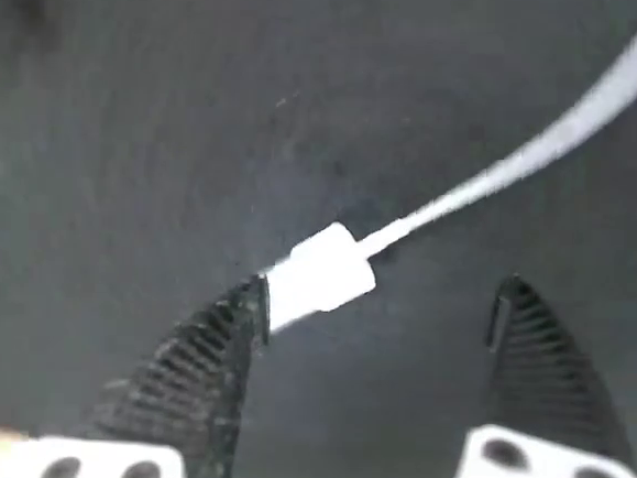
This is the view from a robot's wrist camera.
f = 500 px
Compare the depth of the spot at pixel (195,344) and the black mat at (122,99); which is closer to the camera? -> Pretty sure it's the spot at pixel (195,344).
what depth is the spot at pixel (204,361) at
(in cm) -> The camera is 10.2 cm from the spot at pixel (204,361).
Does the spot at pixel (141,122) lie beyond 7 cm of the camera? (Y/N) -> Y
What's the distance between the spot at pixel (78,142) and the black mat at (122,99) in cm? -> Around 1.9 cm, point to point.
